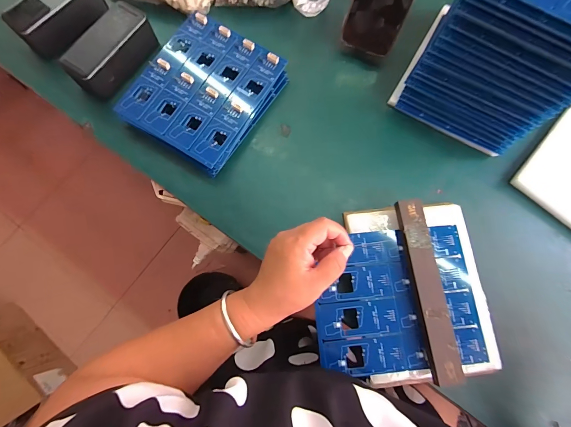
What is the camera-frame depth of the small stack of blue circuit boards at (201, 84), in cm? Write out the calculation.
Edge pixels: (247, 38), (165, 144)
Actual size across the line of sight ≈ 19.4 cm
Size in pixels = sqrt((247 - 165)^2 + (144 - 38)^2) = 134 px
Focal length ≈ 300 px
Distance = focal length * actual size / size in pixels = 300 * 19.4 / 134 = 43.4 cm
